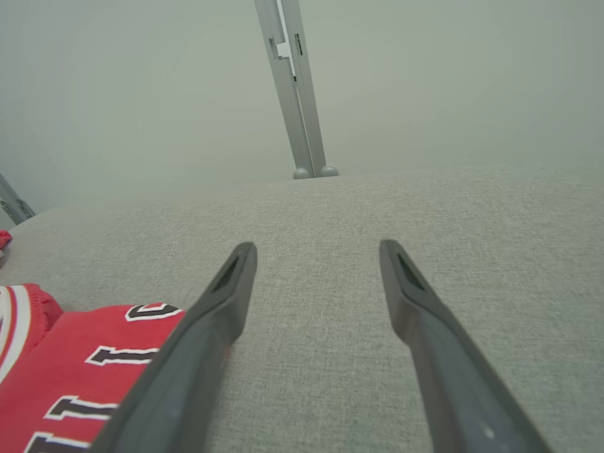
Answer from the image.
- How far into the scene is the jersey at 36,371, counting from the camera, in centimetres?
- The depth is 17.2cm.
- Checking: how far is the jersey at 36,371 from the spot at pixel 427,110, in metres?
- It's about 0.637m.
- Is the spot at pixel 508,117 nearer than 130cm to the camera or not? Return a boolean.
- true
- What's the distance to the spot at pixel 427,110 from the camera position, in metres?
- About 0.578m from the camera.
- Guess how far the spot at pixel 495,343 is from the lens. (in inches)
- About 6.7in.
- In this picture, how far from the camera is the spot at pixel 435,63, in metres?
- I'd say 0.529m.
